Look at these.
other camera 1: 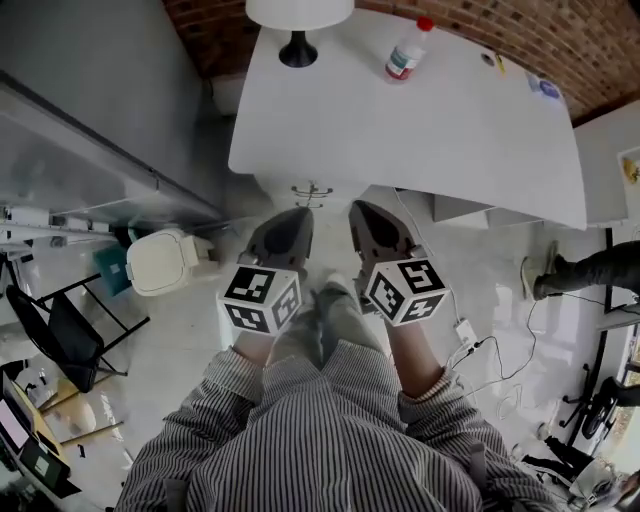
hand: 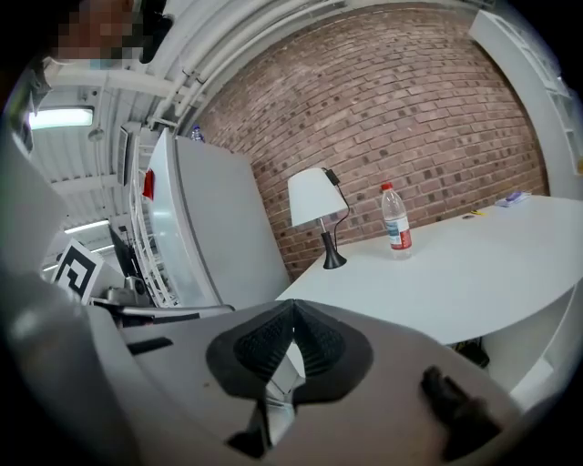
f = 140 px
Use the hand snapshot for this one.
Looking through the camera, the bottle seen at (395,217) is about 33cm away.
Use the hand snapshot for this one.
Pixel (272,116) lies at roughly 81cm from the camera.
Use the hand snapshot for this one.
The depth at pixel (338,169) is 71cm.
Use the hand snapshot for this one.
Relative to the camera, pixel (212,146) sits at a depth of 63cm.
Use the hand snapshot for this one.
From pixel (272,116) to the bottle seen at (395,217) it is 102cm.
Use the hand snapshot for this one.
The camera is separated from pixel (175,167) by 43cm.
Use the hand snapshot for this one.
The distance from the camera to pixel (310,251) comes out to 89cm.
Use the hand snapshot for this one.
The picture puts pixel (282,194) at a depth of 90cm.
